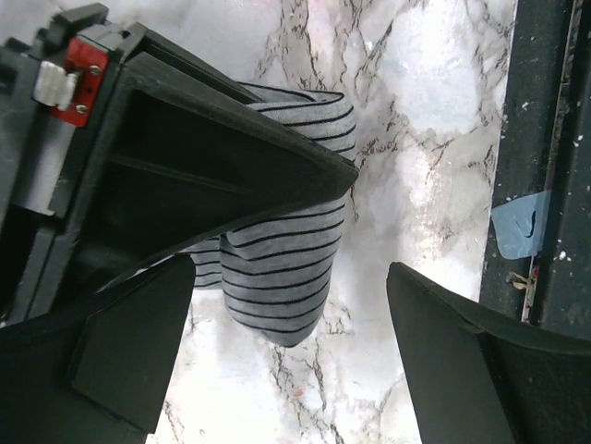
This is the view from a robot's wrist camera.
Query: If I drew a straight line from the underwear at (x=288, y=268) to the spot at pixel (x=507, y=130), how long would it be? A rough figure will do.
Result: Around 5 inches.
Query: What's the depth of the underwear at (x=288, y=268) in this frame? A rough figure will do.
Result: Approximately 5 inches.
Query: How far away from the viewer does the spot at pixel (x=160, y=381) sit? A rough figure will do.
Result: 5 inches, roughly.
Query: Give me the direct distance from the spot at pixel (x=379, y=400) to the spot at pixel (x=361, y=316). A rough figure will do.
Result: Looks like 2 inches.
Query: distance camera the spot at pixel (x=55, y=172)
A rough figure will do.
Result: About 4 inches.
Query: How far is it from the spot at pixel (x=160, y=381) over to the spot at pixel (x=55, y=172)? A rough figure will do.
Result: About 3 inches.
